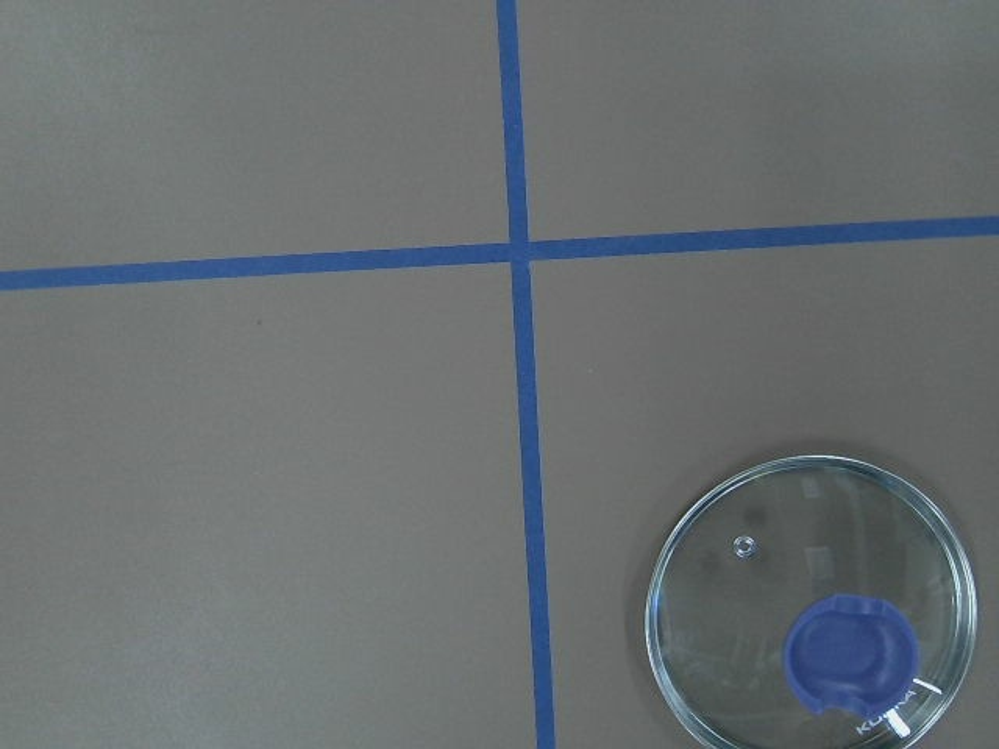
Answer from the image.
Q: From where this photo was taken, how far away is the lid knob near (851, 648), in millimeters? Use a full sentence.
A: The depth of the lid knob near (851, 648) is 335 millimeters.
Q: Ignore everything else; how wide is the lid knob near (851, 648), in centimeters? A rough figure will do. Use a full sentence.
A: Measured across, the lid knob near (851, 648) comes to 6 centimeters.
